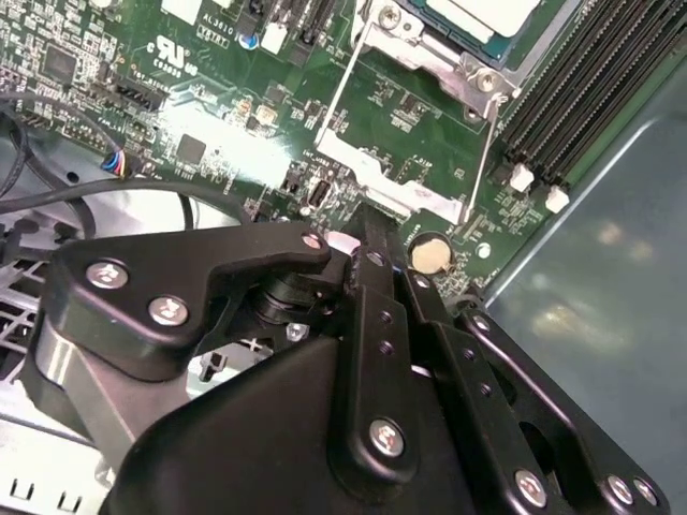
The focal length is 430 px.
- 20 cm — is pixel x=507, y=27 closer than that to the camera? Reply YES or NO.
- YES
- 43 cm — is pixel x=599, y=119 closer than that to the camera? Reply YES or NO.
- YES
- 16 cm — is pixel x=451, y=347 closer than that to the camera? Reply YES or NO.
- YES
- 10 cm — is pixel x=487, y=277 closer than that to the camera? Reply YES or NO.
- NO
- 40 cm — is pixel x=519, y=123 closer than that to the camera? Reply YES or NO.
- YES
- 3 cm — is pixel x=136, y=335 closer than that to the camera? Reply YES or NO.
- NO
